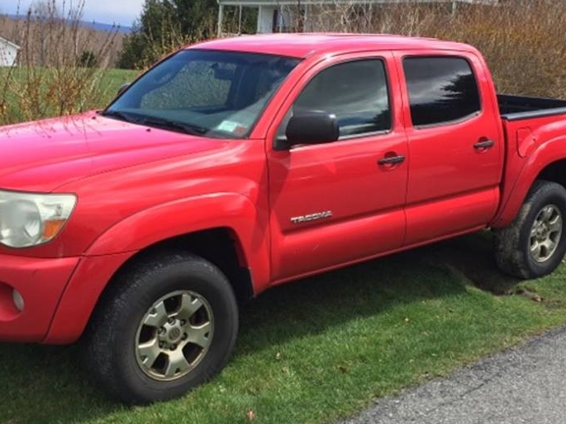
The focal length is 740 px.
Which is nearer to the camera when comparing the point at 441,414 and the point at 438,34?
the point at 441,414

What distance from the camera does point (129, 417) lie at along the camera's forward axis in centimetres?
381

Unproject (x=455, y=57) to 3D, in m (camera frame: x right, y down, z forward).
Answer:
(1.29, -1.15, 5.52)

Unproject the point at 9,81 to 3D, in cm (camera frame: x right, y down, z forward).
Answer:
(-283, -136, 772)

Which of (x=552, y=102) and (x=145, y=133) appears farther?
(x=552, y=102)

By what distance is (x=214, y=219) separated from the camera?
12.9ft

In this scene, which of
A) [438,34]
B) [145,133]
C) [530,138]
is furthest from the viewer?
[438,34]

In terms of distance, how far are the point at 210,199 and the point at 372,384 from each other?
4.75 ft

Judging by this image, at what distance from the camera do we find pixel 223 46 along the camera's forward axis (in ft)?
16.8

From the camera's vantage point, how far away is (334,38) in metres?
5.07

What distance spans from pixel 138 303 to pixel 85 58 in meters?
5.25

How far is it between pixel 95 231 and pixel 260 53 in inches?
73.1

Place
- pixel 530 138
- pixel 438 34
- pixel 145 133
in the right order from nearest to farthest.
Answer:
1. pixel 145 133
2. pixel 530 138
3. pixel 438 34

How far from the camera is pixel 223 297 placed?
404 cm

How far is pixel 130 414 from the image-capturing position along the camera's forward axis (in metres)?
3.84

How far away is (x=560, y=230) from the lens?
639cm

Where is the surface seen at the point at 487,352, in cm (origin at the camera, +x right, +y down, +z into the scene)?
(134, 92, 486)

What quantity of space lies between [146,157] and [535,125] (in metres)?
3.43

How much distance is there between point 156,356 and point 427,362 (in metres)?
1.73

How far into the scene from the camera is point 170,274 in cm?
381

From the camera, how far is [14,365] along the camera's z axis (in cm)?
431

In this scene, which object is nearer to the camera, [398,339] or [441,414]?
[441,414]

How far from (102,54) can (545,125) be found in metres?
4.95
